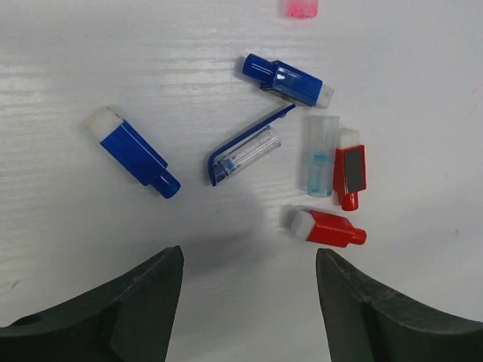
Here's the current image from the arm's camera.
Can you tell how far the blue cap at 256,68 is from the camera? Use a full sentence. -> By my estimate, the blue cap at 256,68 is 5.5in from the camera.
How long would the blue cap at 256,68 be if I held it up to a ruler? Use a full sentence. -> The true length of the blue cap at 256,68, not its pixel size, is 0.5in.
